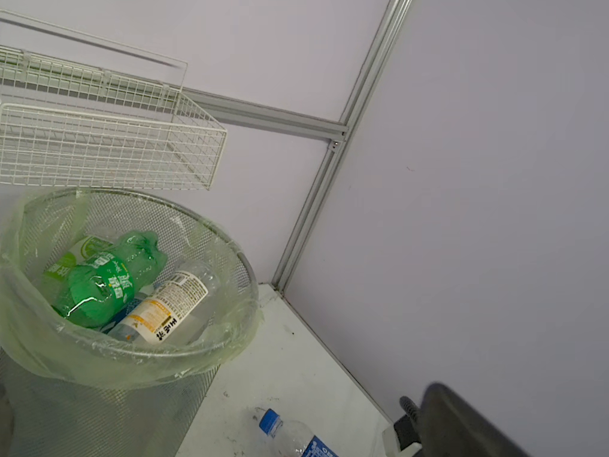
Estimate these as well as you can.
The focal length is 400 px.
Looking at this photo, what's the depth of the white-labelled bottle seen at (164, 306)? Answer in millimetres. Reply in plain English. Looks like 377 millimeters.
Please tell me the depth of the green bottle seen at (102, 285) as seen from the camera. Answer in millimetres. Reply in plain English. That's 370 millimeters.
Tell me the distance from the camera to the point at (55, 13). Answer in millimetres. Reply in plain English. It's 424 millimeters away.
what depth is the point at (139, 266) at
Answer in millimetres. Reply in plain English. Its depth is about 411 millimeters.
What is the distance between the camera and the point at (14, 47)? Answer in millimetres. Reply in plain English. Roughly 410 millimeters.
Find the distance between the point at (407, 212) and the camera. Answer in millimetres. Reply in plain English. The point at (407, 212) sits about 860 millimeters away.
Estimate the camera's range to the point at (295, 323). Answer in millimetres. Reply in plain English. I'd estimate 935 millimeters.
